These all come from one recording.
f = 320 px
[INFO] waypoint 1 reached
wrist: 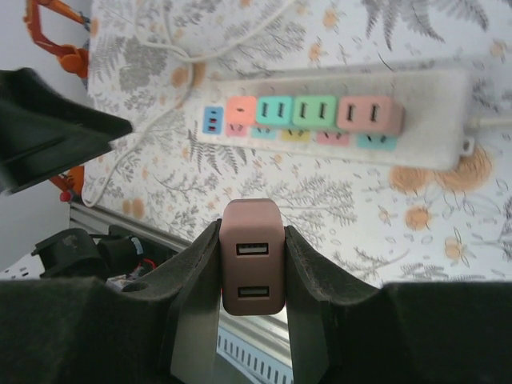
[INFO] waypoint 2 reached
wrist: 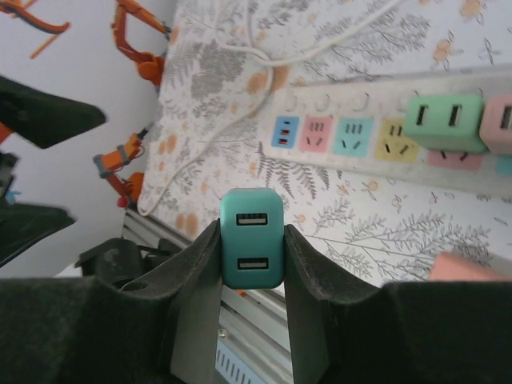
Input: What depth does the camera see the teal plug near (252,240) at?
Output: 12 centimetres.
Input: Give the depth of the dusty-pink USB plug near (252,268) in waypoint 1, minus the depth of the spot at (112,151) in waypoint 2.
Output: -59 centimetres.
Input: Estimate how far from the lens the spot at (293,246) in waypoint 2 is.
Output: 11 centimetres.
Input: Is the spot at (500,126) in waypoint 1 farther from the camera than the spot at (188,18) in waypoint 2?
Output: No.
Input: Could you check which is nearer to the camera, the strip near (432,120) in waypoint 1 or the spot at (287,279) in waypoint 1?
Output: The spot at (287,279) in waypoint 1.
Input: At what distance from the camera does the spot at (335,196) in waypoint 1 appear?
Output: 33 centimetres.
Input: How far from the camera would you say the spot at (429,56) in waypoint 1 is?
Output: 27 centimetres.
